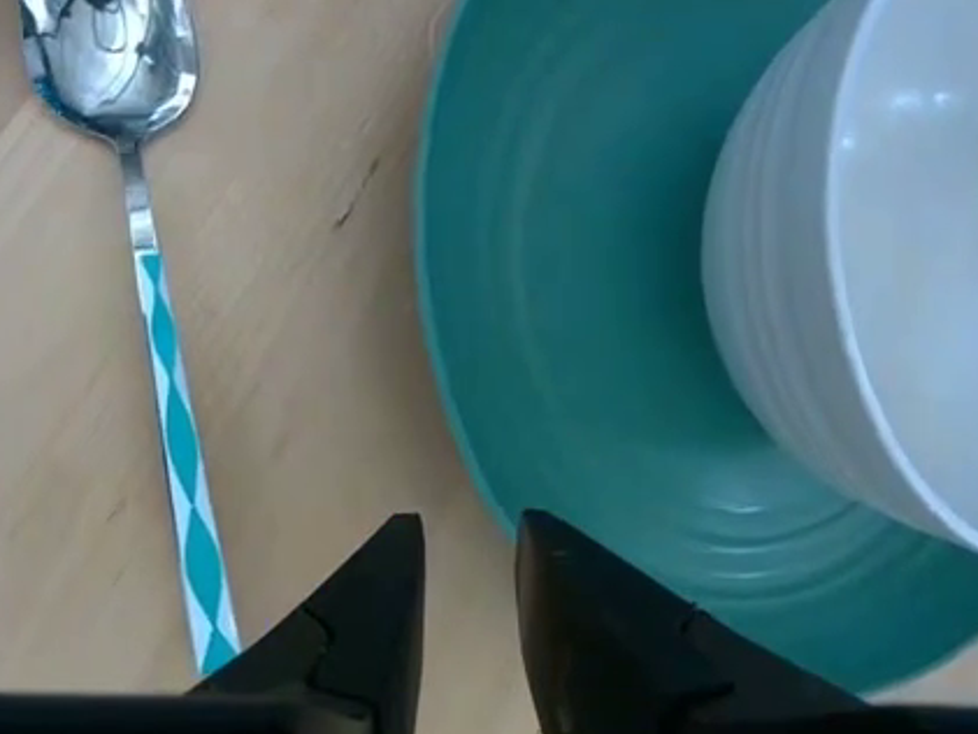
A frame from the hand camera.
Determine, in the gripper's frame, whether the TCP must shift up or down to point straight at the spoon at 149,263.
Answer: Up
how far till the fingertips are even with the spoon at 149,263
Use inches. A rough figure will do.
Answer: 3 inches
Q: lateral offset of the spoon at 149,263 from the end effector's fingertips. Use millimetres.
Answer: Left 64 millimetres
